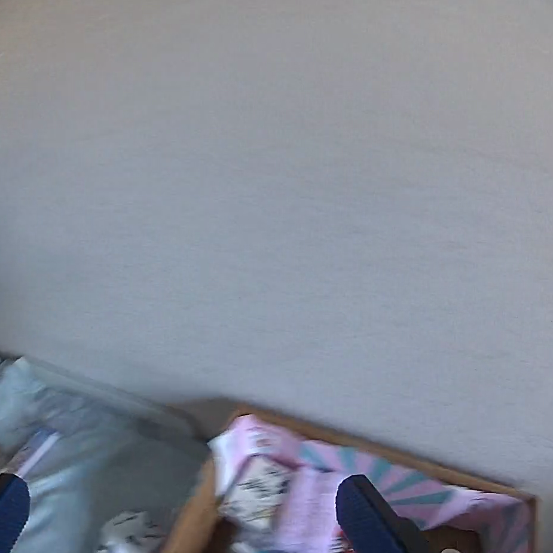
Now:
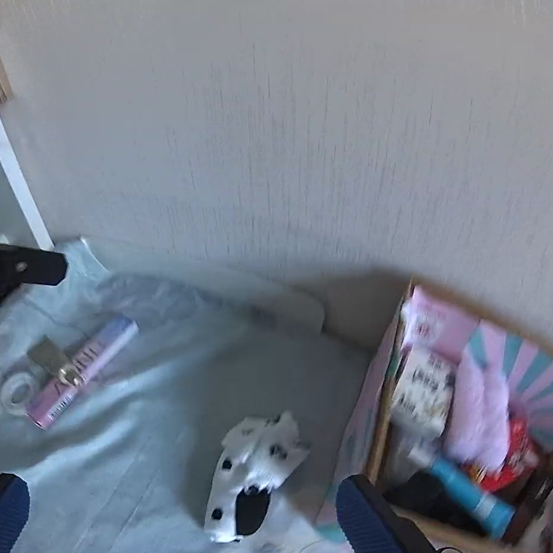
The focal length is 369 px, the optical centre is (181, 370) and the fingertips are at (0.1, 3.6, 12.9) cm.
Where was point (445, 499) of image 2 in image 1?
out of view
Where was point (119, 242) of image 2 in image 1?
[44, 363]
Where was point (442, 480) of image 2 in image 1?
out of view
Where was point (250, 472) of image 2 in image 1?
out of view
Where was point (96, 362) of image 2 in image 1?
[27, 462]
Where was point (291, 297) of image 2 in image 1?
[167, 415]
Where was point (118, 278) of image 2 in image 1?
[47, 391]
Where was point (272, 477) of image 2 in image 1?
out of view
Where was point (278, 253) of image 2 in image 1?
[149, 384]
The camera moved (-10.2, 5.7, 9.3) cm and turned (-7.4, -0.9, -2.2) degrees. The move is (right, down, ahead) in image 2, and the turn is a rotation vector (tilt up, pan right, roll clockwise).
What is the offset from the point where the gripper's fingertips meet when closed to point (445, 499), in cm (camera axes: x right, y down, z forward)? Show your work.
Match in image 1: out of view, so can't triangulate
Depth ≈ 17.9 cm
Right of the camera ≈ 16.8 cm
Down from the camera ≈ 8.2 cm
From the fingertips = (right, down, depth) − fingertips = (16.8, 8.2, 17.9) − (0.1, 3.6, 12.9) = (16.7, 4.6, 5.0) cm
Between the fingers? no
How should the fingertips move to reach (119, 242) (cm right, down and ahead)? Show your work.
Match in image 1: (44, 363)
Lens distortion: too large to triangulate
Depth ≈ 32.2 cm
Right of the camera ≈ -5.8 cm
Down from the camera ≈ -11.8 cm
From the fingertips = (right, down, depth) − fingertips = (-5.8, -11.8, 32.2) − (0.1, 3.6, 12.9) = (-5.9, -15.4, 19.3) cm
Between the fingers? no
